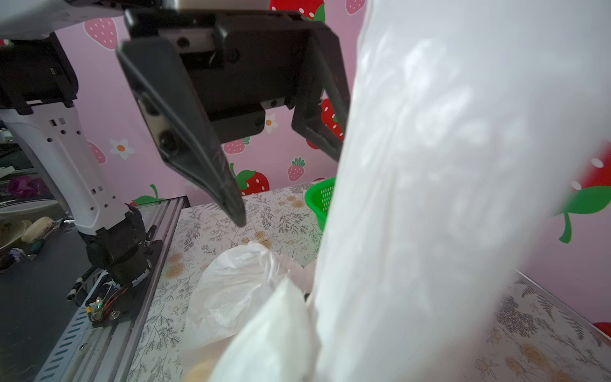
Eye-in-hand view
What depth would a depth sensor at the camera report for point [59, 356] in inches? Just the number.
13.7
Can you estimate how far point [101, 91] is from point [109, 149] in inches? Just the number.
5.9
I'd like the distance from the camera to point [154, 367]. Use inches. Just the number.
13.0
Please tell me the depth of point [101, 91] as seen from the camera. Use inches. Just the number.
22.1
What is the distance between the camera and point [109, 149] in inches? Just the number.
24.5
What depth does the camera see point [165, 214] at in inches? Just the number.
26.1
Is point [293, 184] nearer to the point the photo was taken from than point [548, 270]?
No.
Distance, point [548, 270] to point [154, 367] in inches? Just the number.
27.9
